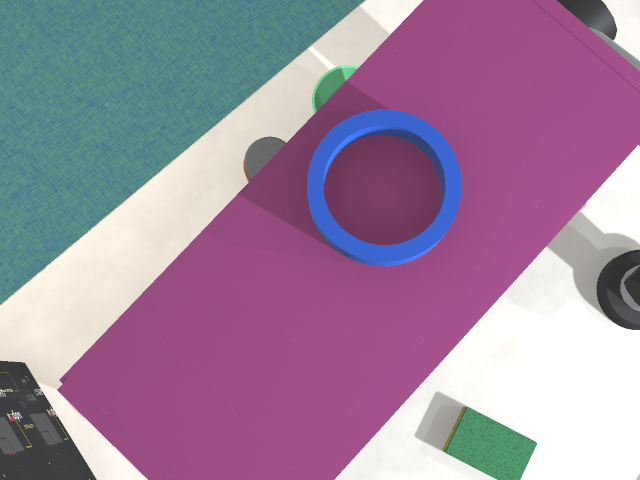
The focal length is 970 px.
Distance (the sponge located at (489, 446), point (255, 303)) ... 0.614 m.
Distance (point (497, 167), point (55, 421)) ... 0.735 m.
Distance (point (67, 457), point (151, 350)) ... 0.567 m.
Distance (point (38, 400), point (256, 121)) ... 0.434 m.
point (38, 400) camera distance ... 1.148 m.
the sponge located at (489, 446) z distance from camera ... 1.142 m.
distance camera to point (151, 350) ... 0.611 m.
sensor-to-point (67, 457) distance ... 1.115 m.
